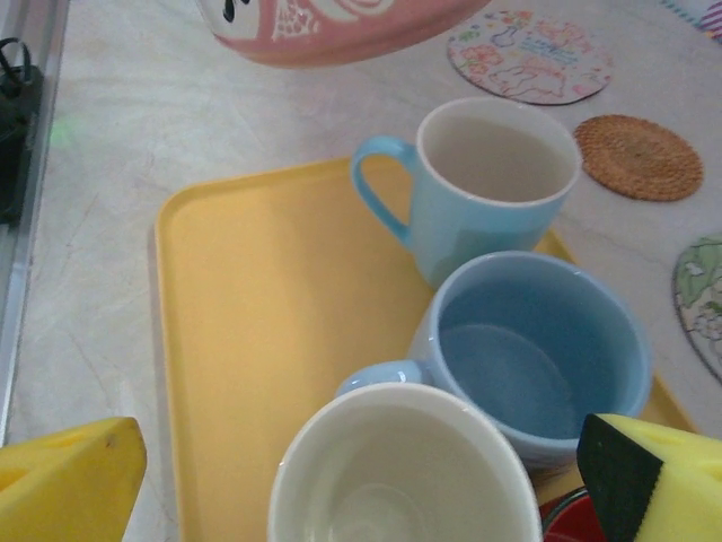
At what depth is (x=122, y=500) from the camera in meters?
0.086

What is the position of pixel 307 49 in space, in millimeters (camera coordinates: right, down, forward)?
(-10, -47, 93)

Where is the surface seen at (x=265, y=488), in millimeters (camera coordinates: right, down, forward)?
(-46, 110, 225)

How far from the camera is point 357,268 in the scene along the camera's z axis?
30.6 cm

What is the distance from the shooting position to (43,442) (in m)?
0.076

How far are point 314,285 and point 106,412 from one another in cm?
14.2

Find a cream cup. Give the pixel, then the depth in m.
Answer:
(395, 474), 0.207 m

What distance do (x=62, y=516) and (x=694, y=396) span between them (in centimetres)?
31.7

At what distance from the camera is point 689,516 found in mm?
64

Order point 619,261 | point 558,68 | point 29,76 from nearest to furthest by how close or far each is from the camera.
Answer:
1. point 619,261
2. point 29,76
3. point 558,68

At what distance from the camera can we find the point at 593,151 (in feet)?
1.245

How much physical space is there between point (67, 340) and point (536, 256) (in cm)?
27.6

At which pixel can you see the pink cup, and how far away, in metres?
(339, 23), 0.089 metres

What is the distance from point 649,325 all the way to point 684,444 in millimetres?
256

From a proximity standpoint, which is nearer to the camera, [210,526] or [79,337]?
[210,526]

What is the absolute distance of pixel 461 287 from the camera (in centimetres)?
21.2

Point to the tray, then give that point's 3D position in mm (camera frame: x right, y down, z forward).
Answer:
(260,328), at (-60, 35, 278)

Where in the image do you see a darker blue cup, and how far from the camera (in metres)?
[542, 350], 0.262 metres

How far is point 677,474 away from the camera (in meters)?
0.066

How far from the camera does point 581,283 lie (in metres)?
0.204

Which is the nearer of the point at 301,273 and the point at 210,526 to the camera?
the point at 210,526

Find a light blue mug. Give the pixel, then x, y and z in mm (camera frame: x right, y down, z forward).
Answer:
(485,181), at (83, -58, 282)
